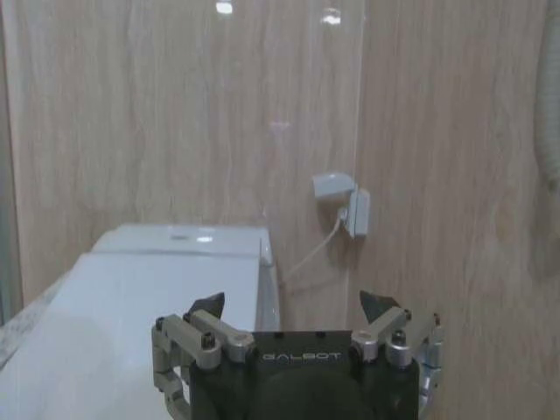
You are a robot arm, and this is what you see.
Tell which is farther away: the point at x=32, y=31 or the point at x=265, y=306.
Answer: the point at x=32, y=31
distance camera the point at x=178, y=63
(Unit: cm)
Answer: 85.8 cm
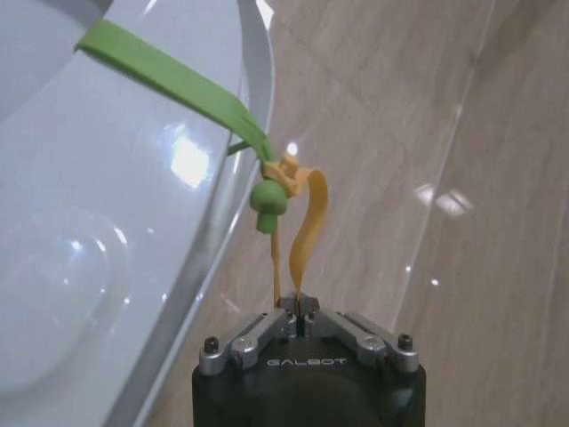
Tell which is farther away: the point at x=484, y=382 or the point at x=276, y=19.
Answer: the point at x=276, y=19
distance camera the point at x=86, y=107
(Unit: cm)
Answer: 11.6 cm
